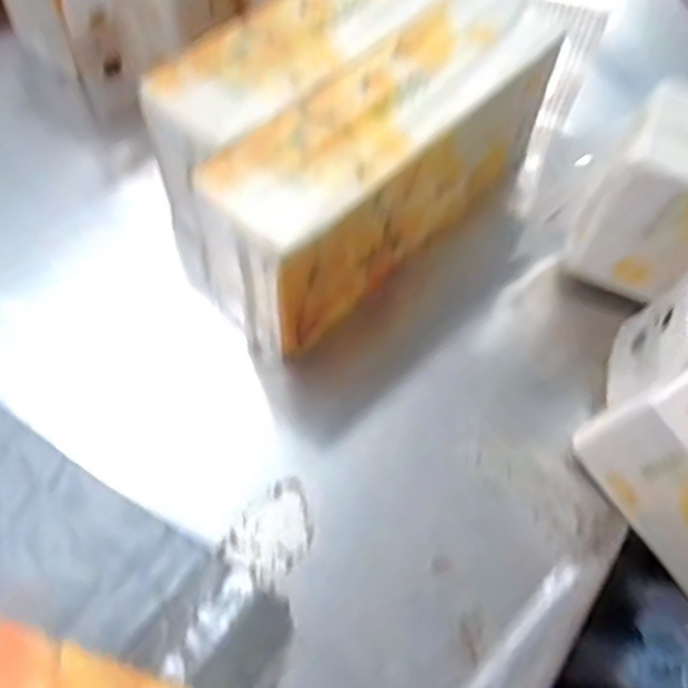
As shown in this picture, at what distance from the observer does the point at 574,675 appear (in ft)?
1.906

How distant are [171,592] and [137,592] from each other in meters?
0.021

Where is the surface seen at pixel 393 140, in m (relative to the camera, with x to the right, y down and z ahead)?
(0.033, -0.134, 0.498)

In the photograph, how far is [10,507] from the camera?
49.2 centimetres

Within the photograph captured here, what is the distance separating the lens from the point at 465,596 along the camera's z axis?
1.569 feet

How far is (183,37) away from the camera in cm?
63.4

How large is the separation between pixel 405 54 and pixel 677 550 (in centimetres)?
38.0

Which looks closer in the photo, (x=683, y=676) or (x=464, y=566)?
(x=464, y=566)

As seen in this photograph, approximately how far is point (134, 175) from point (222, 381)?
0.742ft

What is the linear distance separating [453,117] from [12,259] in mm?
363

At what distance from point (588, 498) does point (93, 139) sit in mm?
526

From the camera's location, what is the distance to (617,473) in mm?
483

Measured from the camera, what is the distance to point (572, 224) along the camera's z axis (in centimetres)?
59.1

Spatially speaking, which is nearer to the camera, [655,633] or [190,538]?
[190,538]

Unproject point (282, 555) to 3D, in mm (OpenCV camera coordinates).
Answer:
(-40, 137, 489)

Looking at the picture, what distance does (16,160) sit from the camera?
67.1 cm

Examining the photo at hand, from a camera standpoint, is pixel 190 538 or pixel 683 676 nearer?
pixel 190 538

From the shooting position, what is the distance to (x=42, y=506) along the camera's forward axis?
0.491 meters

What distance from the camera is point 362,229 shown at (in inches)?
20.51

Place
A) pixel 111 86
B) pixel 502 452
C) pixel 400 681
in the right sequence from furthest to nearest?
pixel 111 86, pixel 502 452, pixel 400 681

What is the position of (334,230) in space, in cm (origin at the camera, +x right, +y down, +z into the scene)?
(-0.6, -7.3, 48.3)

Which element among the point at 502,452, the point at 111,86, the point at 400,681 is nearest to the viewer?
the point at 400,681

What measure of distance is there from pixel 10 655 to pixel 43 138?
47.7 cm
